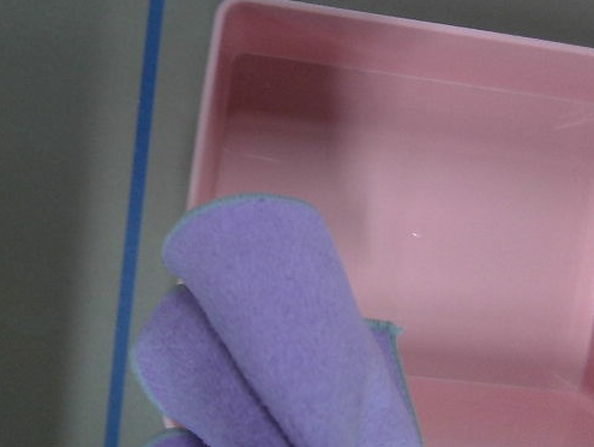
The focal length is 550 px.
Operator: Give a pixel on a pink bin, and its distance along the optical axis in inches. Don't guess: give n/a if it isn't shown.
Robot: 420,224, 16.1 inches
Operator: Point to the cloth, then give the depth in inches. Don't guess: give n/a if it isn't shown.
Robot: 263,341, 5.2 inches
